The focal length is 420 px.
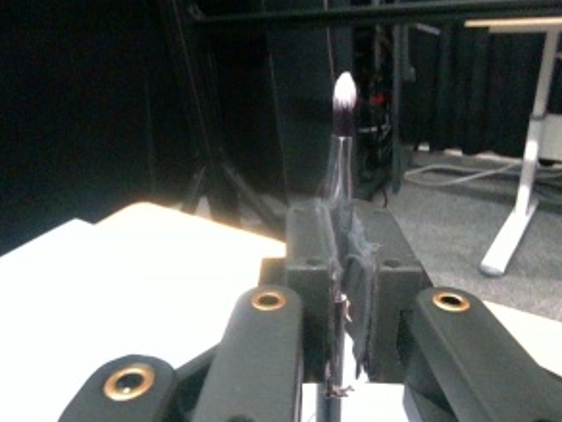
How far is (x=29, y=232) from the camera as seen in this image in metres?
1.13

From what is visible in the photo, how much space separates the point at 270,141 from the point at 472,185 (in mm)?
893

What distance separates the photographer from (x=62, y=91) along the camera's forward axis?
1.14 metres

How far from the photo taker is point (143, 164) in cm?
139.9

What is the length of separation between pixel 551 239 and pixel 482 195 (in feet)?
1.16

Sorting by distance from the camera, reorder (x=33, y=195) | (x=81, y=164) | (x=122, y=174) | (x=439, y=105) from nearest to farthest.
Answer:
(x=33, y=195), (x=81, y=164), (x=122, y=174), (x=439, y=105)

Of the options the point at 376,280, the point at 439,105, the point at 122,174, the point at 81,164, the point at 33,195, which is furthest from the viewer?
the point at 439,105

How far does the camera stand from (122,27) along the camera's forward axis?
1245mm

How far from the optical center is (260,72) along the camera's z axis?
1.45 m

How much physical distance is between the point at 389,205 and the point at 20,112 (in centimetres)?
130.3

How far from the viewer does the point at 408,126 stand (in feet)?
6.92

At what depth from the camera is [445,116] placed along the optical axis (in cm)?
198.2

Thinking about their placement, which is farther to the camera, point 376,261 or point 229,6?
point 229,6

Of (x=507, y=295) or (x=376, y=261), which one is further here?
(x=507, y=295)

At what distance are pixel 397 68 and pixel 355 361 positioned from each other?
1.48 metres

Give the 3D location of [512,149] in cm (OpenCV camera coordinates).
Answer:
(104.9, -27.9, 185.7)

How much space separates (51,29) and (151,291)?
38.56 inches

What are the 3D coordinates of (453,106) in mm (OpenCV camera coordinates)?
(805, -486, 1934)

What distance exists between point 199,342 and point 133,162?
113.2 centimetres

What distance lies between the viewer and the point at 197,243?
1.647 feet

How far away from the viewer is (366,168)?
5.672ft

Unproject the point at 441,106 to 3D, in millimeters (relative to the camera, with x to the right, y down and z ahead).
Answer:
(763, -493, 1967)

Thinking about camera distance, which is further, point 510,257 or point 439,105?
point 439,105
